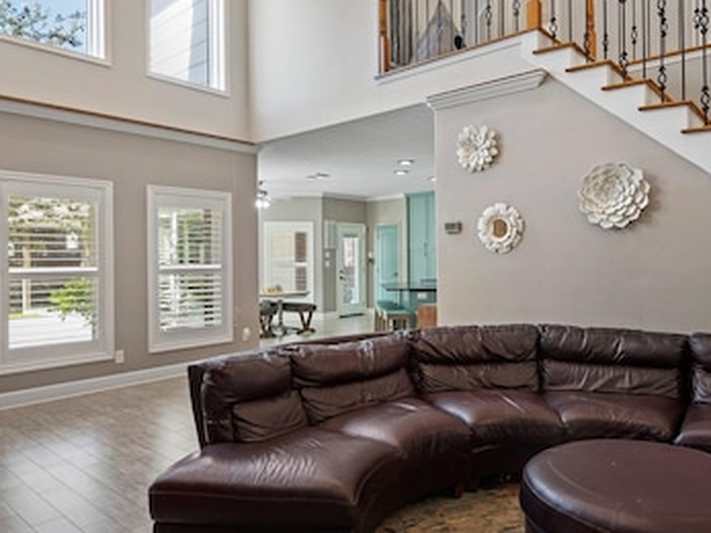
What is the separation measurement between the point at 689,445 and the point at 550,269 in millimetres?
1736

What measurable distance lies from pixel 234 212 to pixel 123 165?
141 centimetres

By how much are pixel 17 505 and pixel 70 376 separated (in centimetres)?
246

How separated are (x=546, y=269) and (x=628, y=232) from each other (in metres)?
0.67

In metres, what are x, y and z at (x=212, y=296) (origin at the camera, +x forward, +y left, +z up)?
(6.53, 1.67, -0.32)

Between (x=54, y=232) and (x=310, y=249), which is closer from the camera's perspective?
(x=54, y=232)

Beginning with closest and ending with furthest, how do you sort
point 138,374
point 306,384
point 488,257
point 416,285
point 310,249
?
point 306,384 → point 488,257 → point 138,374 → point 416,285 → point 310,249

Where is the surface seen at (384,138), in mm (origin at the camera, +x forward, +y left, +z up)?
(6305, -339, 1499)

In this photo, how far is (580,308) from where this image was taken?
424cm

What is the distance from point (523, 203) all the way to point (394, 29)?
2.34 metres

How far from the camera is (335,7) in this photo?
224 inches

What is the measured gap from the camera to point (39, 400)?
5.12 m

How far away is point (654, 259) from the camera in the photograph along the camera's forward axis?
3.88 m

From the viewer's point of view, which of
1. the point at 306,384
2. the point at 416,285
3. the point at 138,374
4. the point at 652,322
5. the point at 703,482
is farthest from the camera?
the point at 416,285

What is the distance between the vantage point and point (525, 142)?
4366 millimetres

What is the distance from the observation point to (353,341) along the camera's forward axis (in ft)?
11.7

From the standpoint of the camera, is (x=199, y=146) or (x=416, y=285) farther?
(x=416, y=285)

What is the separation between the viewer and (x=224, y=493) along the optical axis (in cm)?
227

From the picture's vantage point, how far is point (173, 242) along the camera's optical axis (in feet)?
20.3

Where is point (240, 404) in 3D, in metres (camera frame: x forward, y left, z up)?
(2.81, 0.57, -0.68)

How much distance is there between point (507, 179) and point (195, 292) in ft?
12.3

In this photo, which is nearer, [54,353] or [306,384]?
[306,384]

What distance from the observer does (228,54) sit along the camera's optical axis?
21.4 feet
